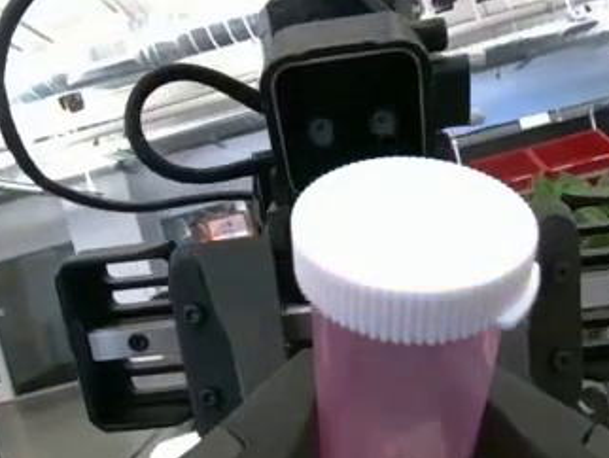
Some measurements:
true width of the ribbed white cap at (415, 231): 1 inch
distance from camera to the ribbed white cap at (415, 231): 3 inches
